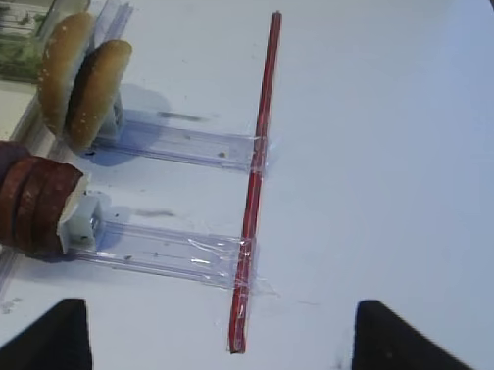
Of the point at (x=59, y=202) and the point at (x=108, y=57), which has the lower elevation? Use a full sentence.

The one that's lower is the point at (x=59, y=202).

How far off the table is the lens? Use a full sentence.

The lens's height over the table is 30.7 cm.

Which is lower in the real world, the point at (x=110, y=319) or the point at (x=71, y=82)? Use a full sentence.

Of the point at (x=110, y=319) and the point at (x=71, y=82), the point at (x=110, y=319) is lower.

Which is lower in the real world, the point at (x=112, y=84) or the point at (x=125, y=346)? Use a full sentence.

Of the point at (x=112, y=84) and the point at (x=125, y=346), the point at (x=125, y=346) is lower.

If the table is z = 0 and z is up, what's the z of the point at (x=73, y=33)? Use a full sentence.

Measured up from the table, the point at (x=73, y=33) is at 10.4 cm.

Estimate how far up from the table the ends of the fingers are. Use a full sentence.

The tool tip's height over the table is 19.2 cm.

